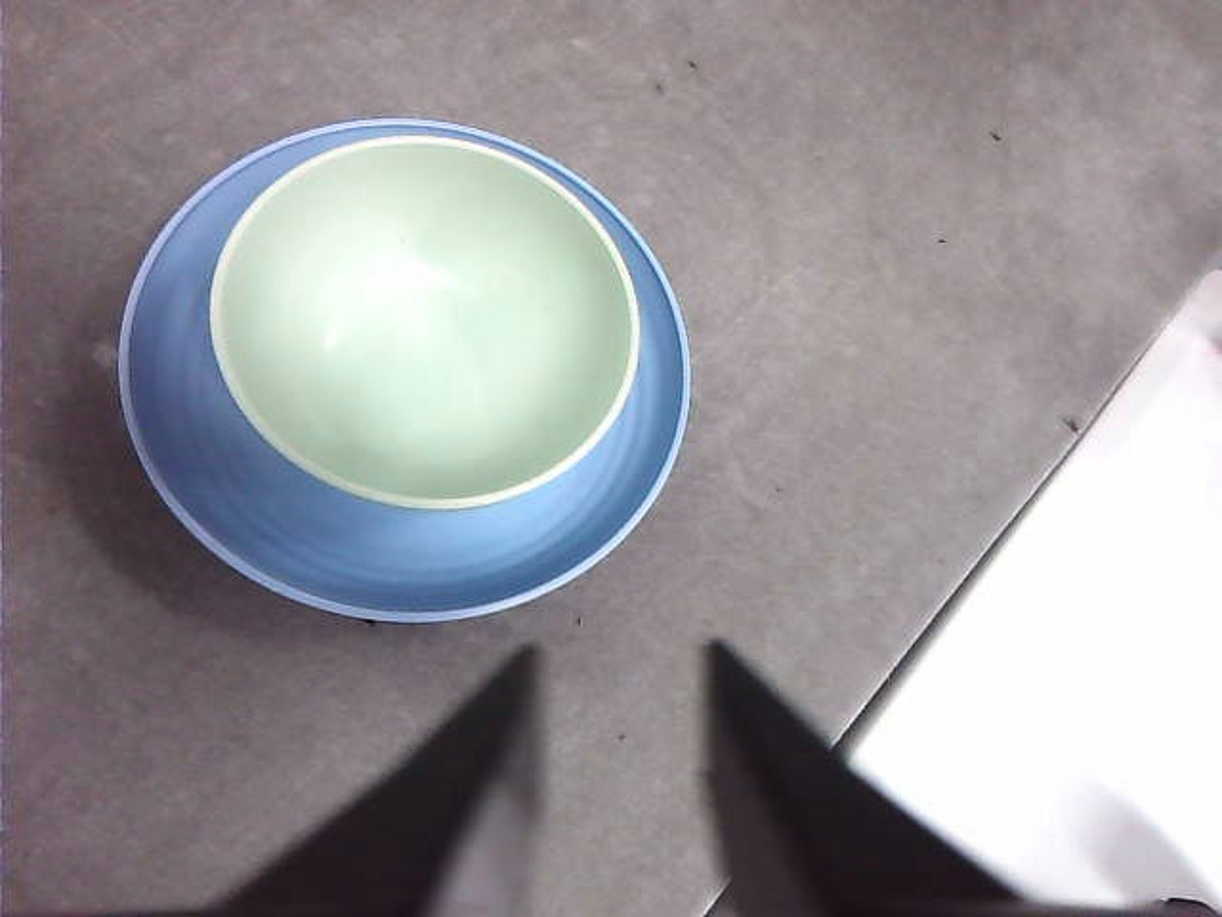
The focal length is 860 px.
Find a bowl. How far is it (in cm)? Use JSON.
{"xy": [426, 323], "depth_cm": 33.8}
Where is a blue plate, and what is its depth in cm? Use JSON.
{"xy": [340, 553], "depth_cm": 29.0}
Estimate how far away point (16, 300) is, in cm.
31.6
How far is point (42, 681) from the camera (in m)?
0.276
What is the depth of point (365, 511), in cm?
29.8
